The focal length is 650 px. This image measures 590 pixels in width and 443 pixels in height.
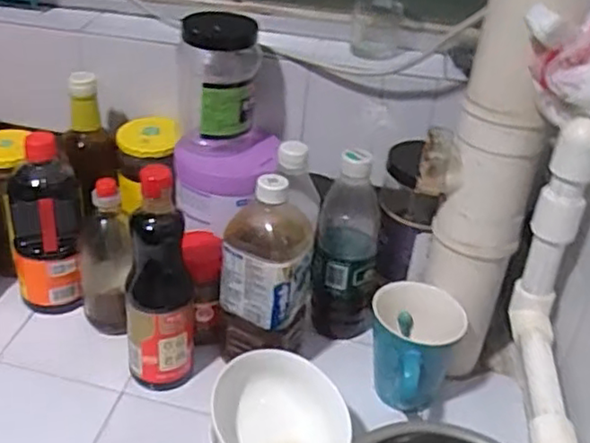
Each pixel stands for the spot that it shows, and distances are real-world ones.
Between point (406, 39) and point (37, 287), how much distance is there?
0.526 metres

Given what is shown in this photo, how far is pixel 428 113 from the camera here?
0.746 metres

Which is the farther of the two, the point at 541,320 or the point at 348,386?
the point at 348,386

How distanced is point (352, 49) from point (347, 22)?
3.5 cm

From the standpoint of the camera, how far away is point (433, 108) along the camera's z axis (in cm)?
74.5

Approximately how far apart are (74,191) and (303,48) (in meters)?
0.331

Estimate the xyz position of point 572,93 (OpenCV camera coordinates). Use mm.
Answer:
(213, -100, 526)

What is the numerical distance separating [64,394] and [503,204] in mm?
476

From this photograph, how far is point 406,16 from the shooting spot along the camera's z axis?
2.594ft

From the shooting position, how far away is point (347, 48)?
2.621 ft

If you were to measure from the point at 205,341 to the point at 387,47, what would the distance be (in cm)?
40.5

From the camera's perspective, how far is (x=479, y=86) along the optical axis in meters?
0.589

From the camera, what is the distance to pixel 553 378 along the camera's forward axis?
1.878 ft

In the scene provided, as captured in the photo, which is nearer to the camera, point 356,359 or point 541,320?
point 541,320

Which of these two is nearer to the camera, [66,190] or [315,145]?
[66,190]

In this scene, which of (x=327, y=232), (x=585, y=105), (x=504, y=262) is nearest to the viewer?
(x=585, y=105)

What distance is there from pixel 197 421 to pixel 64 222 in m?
0.254

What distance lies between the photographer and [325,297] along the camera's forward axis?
739 mm

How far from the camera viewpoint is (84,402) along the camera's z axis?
0.669 metres

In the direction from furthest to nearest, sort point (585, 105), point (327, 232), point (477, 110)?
point (327, 232) → point (477, 110) → point (585, 105)

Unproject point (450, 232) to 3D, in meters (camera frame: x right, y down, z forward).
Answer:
(0.150, 0.009, 0.662)

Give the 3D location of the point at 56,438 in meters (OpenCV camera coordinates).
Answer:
(-0.235, 0.213, 0.639)

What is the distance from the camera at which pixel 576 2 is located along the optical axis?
0.541m
